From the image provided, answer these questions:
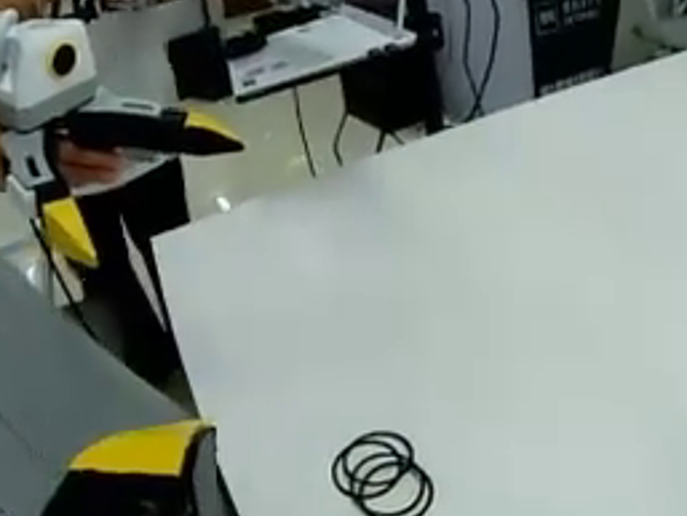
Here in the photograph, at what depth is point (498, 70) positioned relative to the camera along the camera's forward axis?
7.214 ft

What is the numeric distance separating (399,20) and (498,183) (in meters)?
0.299

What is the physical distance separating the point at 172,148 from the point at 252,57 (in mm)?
522

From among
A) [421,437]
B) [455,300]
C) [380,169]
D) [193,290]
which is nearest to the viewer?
[421,437]

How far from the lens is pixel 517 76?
7.034 ft

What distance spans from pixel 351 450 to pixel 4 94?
323 mm

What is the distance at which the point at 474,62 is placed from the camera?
2.270 metres

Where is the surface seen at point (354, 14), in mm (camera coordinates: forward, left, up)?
(919, -9, 418)

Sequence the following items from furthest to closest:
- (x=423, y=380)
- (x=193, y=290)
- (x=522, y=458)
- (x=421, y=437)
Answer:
(x=193, y=290) > (x=423, y=380) > (x=421, y=437) > (x=522, y=458)

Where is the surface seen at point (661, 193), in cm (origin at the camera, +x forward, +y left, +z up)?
(50.6, -32.0, 5.8)

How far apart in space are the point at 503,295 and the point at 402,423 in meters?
0.146

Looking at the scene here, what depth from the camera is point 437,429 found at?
1.148 ft

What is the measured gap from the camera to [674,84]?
2.447 feet

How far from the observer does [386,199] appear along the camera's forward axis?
610 millimetres

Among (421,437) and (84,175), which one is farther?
(84,175)

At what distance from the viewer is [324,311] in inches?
18.69

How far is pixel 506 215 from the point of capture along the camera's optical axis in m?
0.538

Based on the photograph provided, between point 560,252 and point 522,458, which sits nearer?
point 522,458

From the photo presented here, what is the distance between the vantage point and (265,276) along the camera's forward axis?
53.3 centimetres

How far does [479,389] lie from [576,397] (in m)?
0.065

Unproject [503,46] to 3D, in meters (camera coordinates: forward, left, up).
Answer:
(2.123, -0.642, 0.858)

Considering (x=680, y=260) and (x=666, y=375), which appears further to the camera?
(x=680, y=260)

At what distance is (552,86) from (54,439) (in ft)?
7.676
